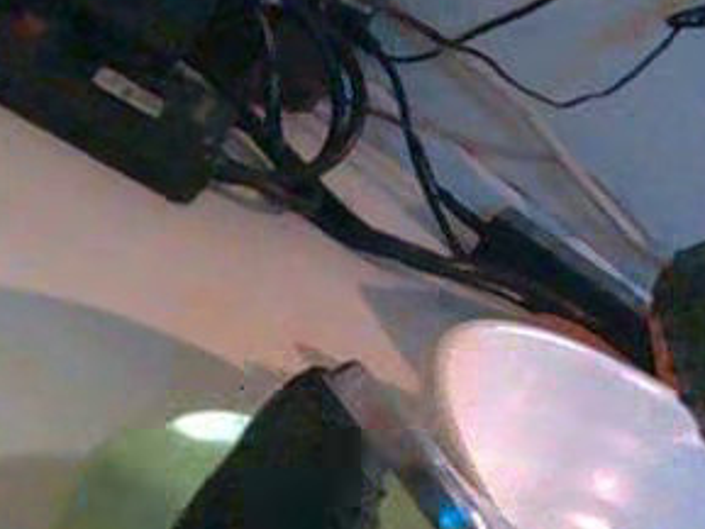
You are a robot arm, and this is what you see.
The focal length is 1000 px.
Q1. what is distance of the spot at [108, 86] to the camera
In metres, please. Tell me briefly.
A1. Roughly 0.365 metres.

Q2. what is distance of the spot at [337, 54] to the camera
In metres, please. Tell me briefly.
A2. Roughly 0.453 metres.

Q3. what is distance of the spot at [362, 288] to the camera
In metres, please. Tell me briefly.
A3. Roughly 0.406 metres.

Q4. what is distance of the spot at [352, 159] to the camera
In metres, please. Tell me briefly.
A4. Roughly 0.538 metres.

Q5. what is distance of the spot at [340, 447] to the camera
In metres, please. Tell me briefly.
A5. Roughly 0.085 metres.

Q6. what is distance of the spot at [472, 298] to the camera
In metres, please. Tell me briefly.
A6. Roughly 0.460 metres.

